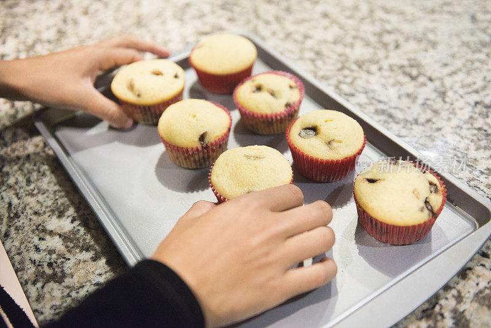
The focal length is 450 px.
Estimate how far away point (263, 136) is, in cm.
45.1
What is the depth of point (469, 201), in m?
0.357
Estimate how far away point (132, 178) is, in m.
0.418
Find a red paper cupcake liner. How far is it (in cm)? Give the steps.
Pixel: (398, 231)
Edge pixels: (366, 231), (442, 209)
Apparent size = sqrt((442 - 366)^2 + (231 - 209)^2) = 79 px
True size ≈ 6.1 cm
Depth = focal length * true size / apparent size = 450 * 6.1 / 79 = 34.7 cm
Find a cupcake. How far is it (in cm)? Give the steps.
Pixel: (398, 201)
Edge pixels: (354, 196), (442, 206)
Apparent size = sqrt((442 - 354)^2 + (206 - 196)^2) = 89 px
True size ≈ 6.8 cm
Depth = focal length * true size / apparent size = 450 * 6.8 / 89 = 34.4 cm
